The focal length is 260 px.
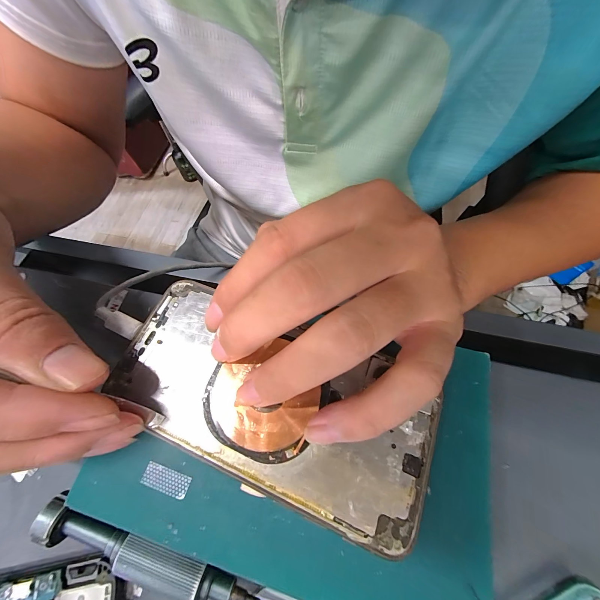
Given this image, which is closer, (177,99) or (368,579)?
(368,579)

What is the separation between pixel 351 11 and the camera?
0.145 metres

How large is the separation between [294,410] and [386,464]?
4.1cm

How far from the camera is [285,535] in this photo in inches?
3.96

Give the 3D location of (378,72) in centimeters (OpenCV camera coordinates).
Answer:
(5.1, -14.8, 17.0)

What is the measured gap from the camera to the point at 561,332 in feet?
0.875

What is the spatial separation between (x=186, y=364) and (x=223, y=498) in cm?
5.8

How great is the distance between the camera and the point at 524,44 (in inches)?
5.88

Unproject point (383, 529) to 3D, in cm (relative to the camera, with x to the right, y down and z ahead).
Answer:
(3.0, 8.1, 9.3)

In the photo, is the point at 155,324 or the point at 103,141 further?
the point at 103,141

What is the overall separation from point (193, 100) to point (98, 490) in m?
0.252

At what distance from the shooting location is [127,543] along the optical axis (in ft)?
0.338

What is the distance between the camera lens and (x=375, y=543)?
91 mm

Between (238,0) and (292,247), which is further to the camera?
(238,0)

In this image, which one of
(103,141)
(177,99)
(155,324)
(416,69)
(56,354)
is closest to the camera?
(56,354)

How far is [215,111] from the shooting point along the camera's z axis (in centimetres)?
21.0

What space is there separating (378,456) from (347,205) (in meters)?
0.101

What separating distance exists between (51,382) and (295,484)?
0.092 meters

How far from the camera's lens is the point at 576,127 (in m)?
0.199

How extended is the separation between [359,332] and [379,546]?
7.7 cm

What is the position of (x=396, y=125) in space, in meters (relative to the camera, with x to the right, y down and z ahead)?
(0.068, -0.124, 0.186)

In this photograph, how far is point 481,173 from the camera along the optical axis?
8.34 inches

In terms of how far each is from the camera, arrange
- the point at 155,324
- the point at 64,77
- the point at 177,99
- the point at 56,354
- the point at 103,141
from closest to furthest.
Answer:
the point at 56,354 → the point at 155,324 → the point at 177,99 → the point at 64,77 → the point at 103,141
